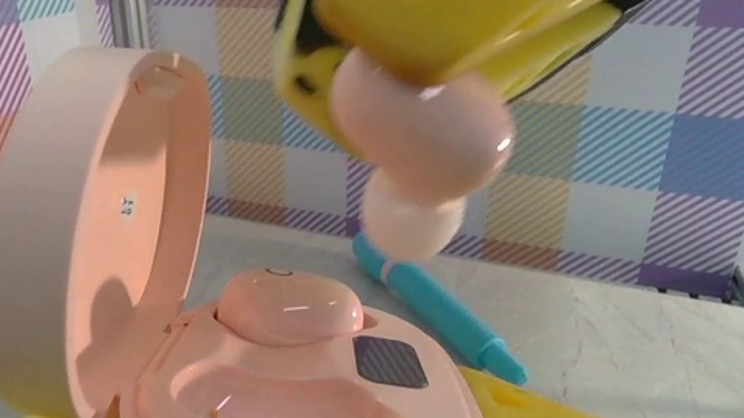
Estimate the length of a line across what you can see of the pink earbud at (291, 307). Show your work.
Actual span ≈ 2.0 cm
Opposite edges: (219, 307), (361, 307)
Span in the image = 361 - 219 = 142 px
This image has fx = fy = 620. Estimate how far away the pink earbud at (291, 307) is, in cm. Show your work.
Distance = focal length · actual span / span in the image = 620 · 2.0 / 142 = 8.7 cm
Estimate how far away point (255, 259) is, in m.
0.686
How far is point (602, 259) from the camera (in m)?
0.706
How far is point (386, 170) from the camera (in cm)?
6.8
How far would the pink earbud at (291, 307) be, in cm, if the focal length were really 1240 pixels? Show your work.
Distance = focal length · actual span / span in the image = 1240 · 2.0 / 142 = 17.5 cm
